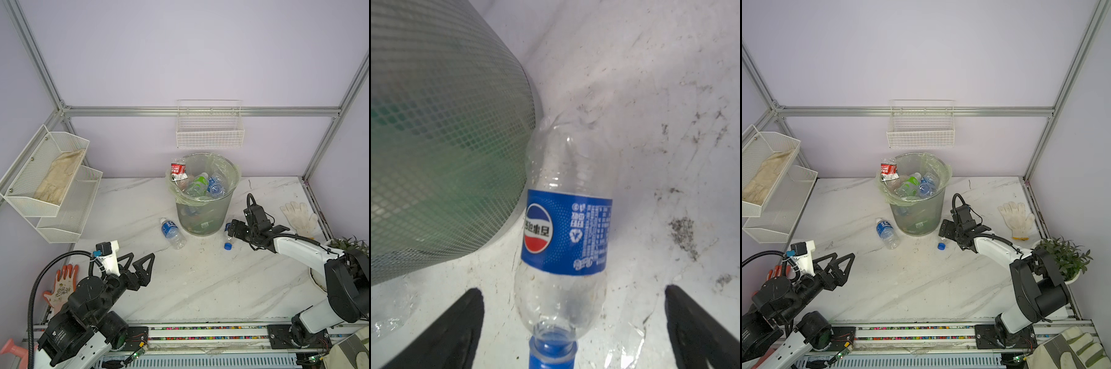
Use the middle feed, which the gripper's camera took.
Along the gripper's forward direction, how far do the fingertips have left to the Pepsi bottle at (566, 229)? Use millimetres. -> The remaining forward travel before the fingers are even with the Pepsi bottle at (566, 229) is 28 millimetres.
